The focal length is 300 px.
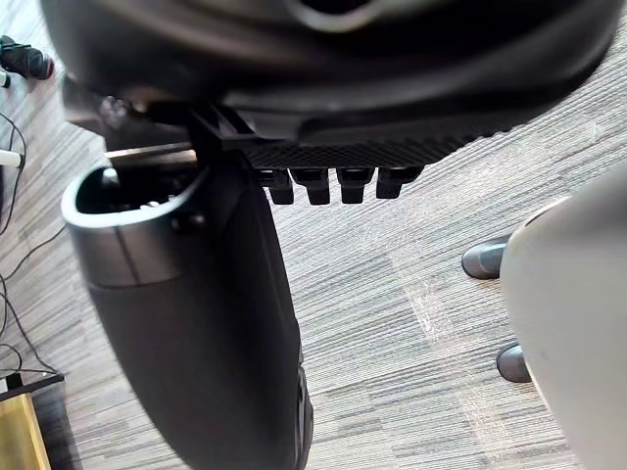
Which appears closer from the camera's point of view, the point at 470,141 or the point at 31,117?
the point at 470,141

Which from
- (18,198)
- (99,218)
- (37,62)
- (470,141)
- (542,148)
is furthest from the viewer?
(18,198)

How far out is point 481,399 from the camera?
536mm

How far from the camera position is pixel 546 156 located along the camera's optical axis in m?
0.493

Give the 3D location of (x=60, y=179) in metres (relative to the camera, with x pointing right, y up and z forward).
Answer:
(-0.928, 0.219, 1.050)

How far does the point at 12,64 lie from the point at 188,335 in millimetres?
1563

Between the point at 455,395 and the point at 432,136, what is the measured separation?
2.068 feet

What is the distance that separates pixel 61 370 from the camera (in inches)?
41.07

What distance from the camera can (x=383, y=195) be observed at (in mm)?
126

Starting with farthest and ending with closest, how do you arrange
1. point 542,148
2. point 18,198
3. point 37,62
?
1. point 18,198
2. point 37,62
3. point 542,148

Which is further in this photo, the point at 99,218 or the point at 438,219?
the point at 438,219

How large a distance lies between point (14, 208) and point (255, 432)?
166.4 cm

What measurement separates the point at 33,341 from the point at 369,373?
129.9cm

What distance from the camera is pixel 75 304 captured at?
1010mm

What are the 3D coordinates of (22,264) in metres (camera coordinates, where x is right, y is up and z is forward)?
(-1.170, -0.094, 1.147)

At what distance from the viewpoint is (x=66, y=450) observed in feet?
3.399

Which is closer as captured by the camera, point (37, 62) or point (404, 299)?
point (404, 299)

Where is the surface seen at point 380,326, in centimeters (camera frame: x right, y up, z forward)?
(12.5, -17.6, 60.7)

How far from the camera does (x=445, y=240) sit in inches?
21.93

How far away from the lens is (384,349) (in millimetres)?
604

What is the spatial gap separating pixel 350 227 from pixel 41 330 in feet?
4.092

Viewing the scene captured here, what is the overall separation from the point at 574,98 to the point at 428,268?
36.7cm

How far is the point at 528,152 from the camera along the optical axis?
503 mm
